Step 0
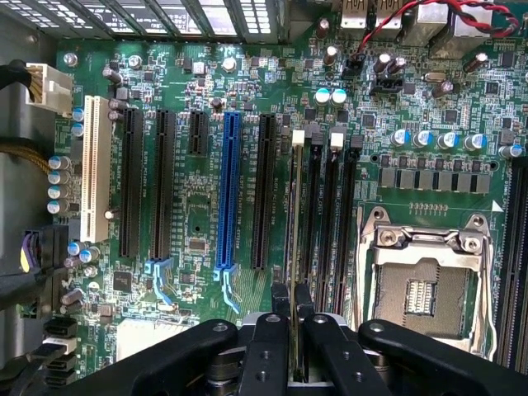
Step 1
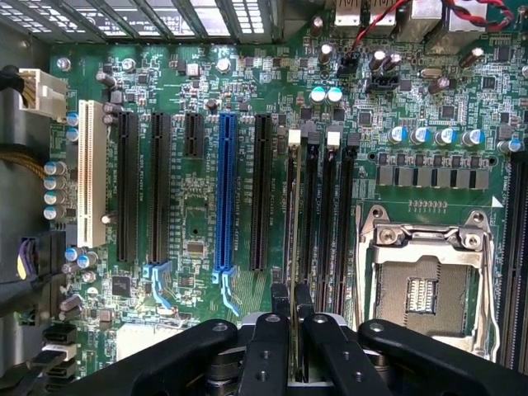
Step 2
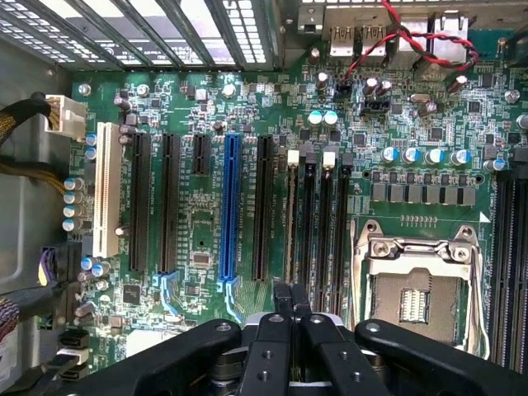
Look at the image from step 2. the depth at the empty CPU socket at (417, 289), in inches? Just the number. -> 7.6
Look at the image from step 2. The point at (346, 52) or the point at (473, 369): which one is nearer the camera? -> point at (473, 369)
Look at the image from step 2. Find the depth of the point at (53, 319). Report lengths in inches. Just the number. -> 7.7
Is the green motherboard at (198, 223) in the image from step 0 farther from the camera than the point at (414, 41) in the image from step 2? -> yes
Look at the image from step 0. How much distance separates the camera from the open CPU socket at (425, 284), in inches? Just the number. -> 7.3
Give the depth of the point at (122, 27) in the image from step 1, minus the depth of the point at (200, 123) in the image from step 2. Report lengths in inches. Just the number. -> -1.3
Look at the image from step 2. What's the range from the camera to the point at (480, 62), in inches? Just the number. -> 7.5
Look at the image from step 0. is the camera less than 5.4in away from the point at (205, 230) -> no
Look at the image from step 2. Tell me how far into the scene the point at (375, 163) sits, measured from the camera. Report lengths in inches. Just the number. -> 7.8
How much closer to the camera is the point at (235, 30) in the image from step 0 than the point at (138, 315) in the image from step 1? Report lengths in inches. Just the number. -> 1.1
